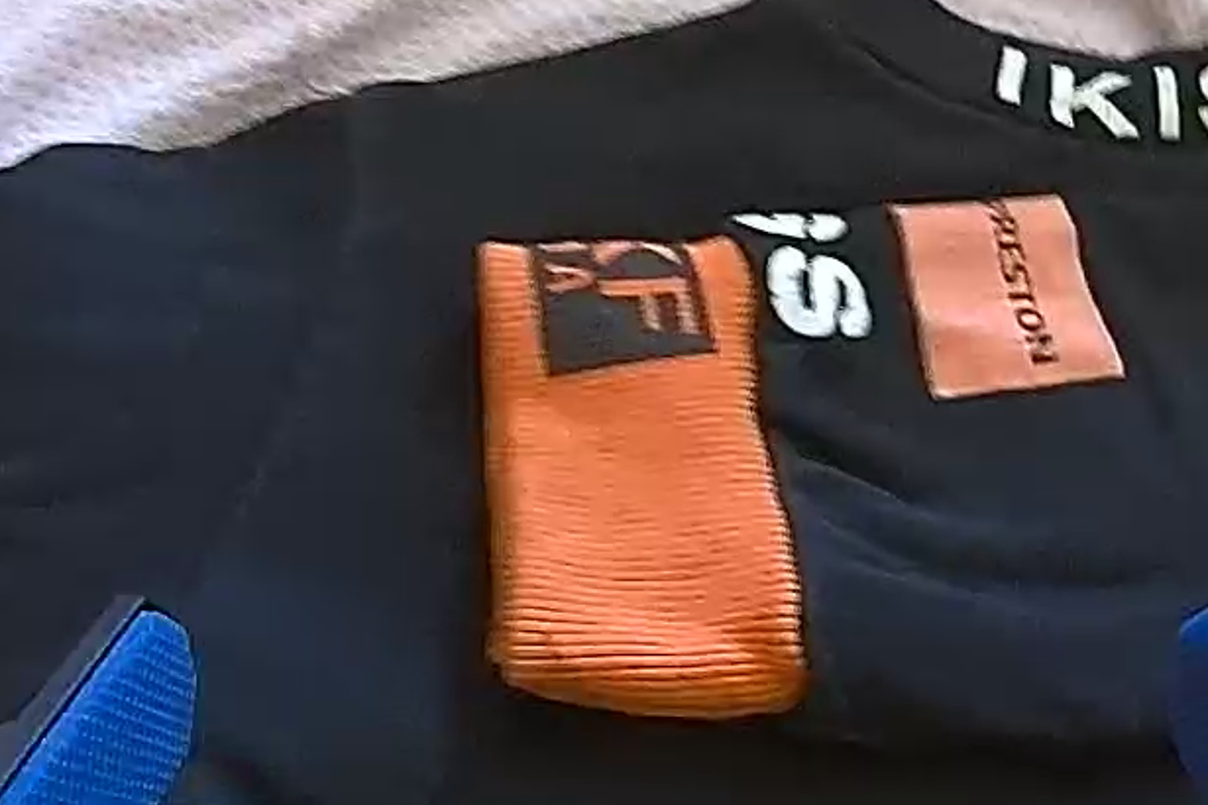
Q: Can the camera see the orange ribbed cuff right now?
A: yes
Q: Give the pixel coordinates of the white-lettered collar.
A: x=1142, y=97
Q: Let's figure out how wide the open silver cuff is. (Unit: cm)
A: no open silver cuff in view
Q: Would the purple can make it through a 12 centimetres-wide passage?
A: not in frame
